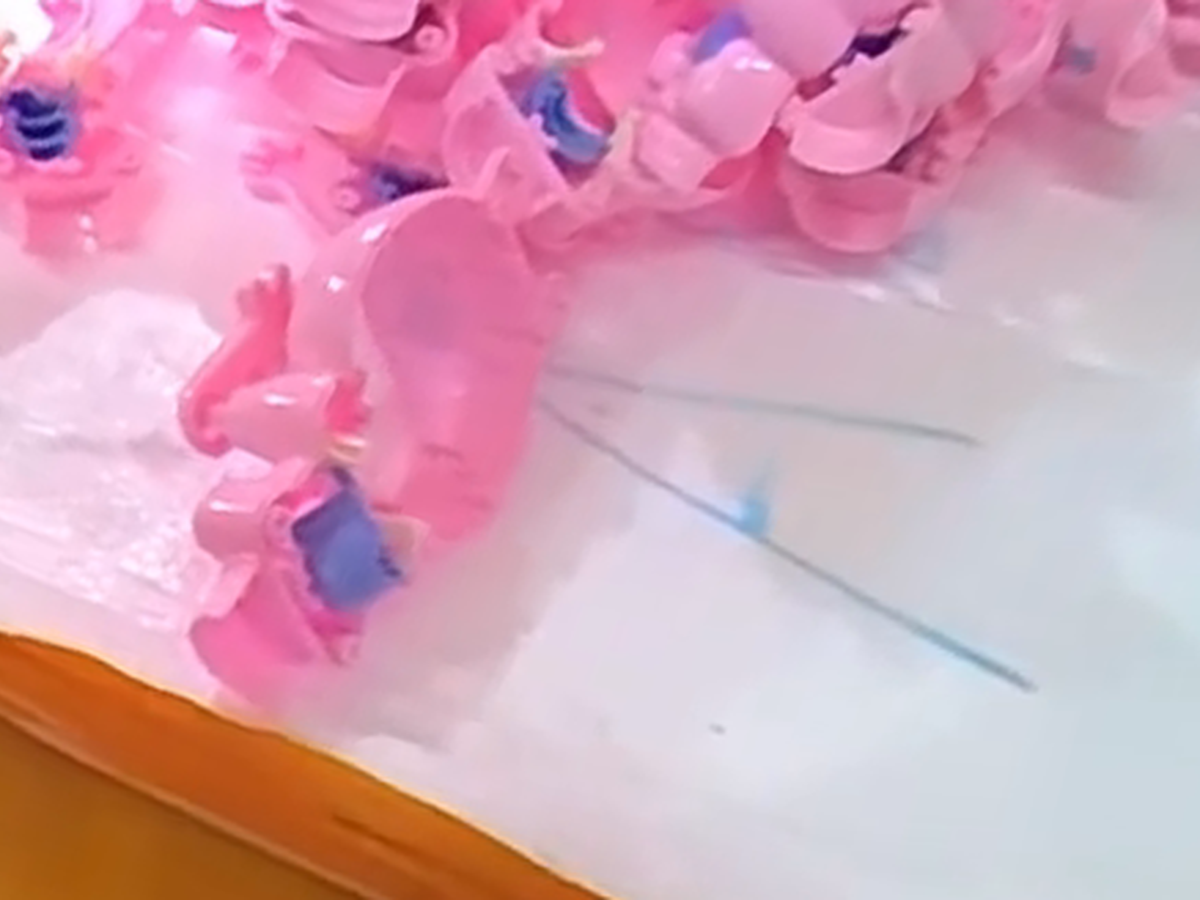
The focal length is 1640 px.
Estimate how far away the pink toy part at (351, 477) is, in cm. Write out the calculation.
Opposite edges: (546, 280), (191, 641)
True size ≈ 8.6 cm
Size in the image = sqrt((546 - 191)^2 + (641 - 280)^2) = 506 px
Depth = focal length * true size / size in the image = 1640 * 8.6 / 506 = 27.9 cm
